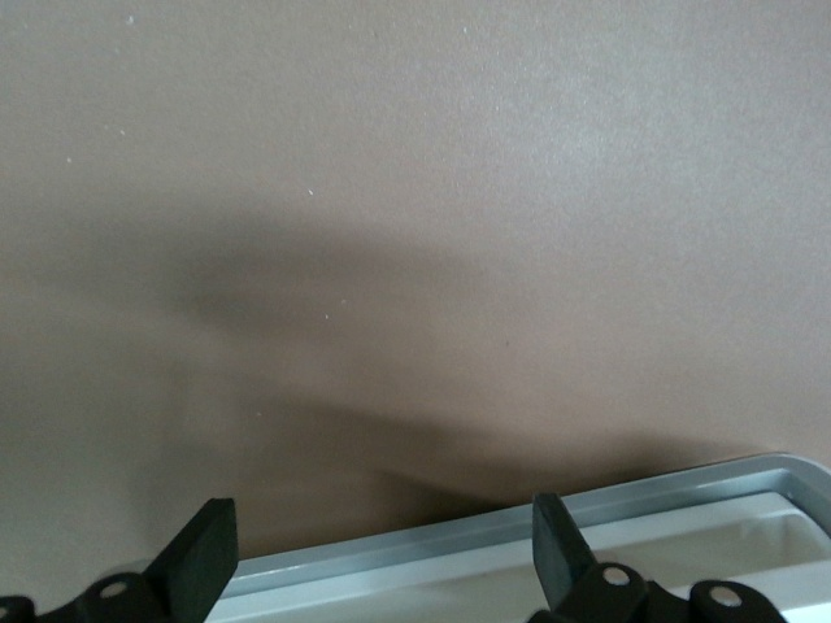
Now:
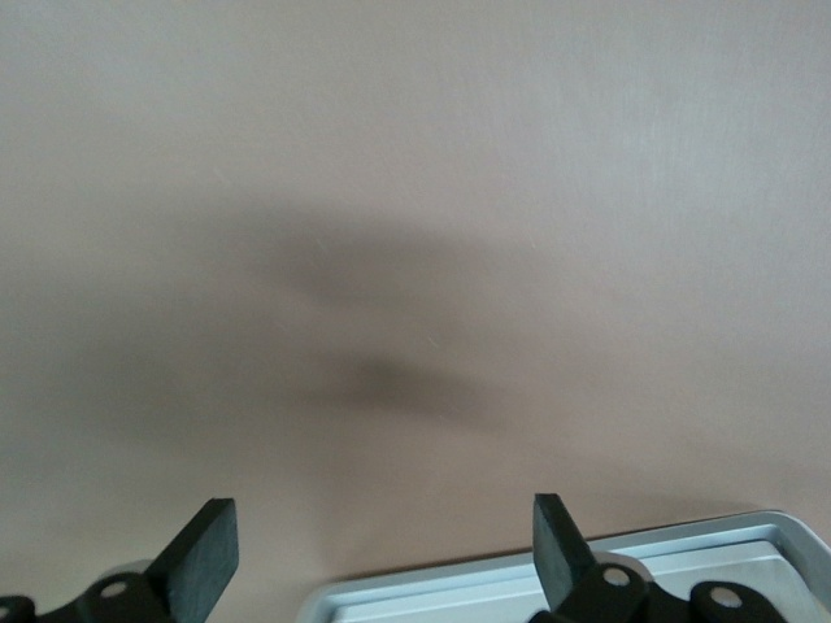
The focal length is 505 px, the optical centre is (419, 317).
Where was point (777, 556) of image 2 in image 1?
[789, 510]
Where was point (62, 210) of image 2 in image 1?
out of view
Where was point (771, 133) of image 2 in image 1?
out of view
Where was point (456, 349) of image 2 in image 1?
[340, 200]
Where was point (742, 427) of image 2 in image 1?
[747, 334]
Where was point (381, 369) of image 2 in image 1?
[222, 230]
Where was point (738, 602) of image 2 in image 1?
on the gripper
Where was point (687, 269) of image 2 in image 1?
[691, 80]
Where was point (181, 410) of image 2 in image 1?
out of view
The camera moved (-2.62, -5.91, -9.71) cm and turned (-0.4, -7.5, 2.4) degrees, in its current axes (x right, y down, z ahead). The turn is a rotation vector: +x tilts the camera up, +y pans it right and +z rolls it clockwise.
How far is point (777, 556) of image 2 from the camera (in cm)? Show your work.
In image 1: (789, 510)
Lens distortion: small
Without the rotation = (789, 510) rotated by (0.4, 7.5, -2.4) degrees = (910, 509)
Disparity in x = 910 - 777 = 133 px
Pixels from centre = 910 - 419 = 491 px
Depth = (focal length * move right - pixels from centre * move ahead) / disparity = (505 * (-2.62) - 491 * (-9.71)) / 133 = (-1323.1 - (-4767.61)) / 133 = 3444.51 / 133 = 25.9 cm
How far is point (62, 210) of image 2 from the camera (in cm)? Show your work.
In image 1: out of view, so can't triangulate
Estimated depth ≈ 28.4 cm
